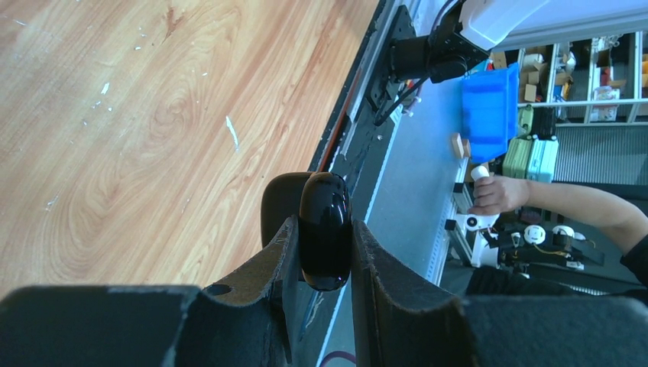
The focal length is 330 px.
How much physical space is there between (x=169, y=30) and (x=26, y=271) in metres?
0.188

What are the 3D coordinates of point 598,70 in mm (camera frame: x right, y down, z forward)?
(3085, -1331, 3747)

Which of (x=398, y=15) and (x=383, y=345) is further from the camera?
(x=398, y=15)

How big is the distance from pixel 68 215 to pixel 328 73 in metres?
0.308

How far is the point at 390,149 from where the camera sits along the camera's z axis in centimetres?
56.3

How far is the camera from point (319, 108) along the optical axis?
406 millimetres

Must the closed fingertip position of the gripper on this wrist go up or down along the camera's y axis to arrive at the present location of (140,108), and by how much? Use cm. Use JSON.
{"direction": "up", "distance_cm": 7.5}

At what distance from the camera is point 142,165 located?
0.799ft

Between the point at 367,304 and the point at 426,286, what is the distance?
0.69 inches

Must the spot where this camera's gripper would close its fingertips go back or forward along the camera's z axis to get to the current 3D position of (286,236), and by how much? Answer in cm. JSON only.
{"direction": "back", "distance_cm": 2.9}

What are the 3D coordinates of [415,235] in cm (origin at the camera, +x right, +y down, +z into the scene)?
(17.8, 10.1, 69.0)

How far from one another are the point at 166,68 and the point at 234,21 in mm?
83

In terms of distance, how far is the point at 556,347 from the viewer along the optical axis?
3.1 cm

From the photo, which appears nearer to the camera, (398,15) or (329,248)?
(329,248)

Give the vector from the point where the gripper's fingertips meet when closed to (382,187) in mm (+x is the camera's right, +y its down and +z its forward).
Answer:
(89, -16, 404)

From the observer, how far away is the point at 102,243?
0.226m

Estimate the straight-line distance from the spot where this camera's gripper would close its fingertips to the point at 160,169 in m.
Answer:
0.170

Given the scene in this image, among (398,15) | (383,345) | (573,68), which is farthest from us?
(573,68)

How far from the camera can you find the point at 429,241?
0.766 m

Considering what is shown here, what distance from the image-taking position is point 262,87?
33.0cm

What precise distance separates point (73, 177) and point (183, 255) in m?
0.101

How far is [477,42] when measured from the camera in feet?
1.392

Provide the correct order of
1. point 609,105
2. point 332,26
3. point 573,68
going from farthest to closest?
1. point 573,68
2. point 609,105
3. point 332,26

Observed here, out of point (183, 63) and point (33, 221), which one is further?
point (183, 63)

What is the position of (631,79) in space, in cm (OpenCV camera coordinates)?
(327.0, -115.7, 354.4)

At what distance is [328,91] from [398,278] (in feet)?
1.193

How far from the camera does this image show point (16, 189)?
18.8 cm
